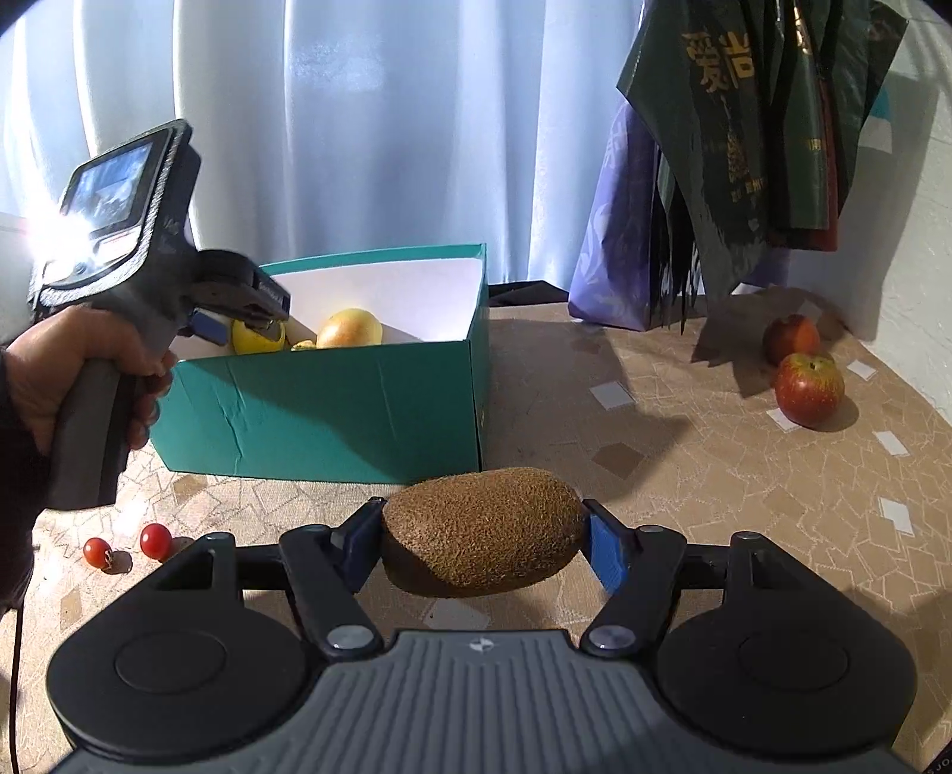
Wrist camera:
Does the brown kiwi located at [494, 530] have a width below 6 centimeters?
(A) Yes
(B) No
A
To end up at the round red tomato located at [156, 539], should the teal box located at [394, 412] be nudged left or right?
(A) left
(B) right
A
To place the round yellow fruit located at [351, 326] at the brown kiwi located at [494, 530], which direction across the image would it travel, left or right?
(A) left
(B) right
B
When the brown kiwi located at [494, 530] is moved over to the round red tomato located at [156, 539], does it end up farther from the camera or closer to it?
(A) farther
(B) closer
A
